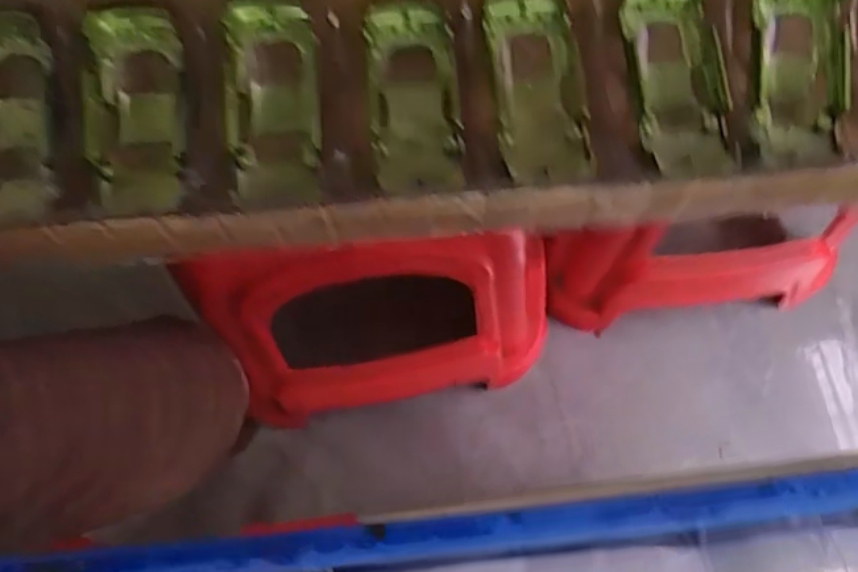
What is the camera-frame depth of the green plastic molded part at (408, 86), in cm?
45.9
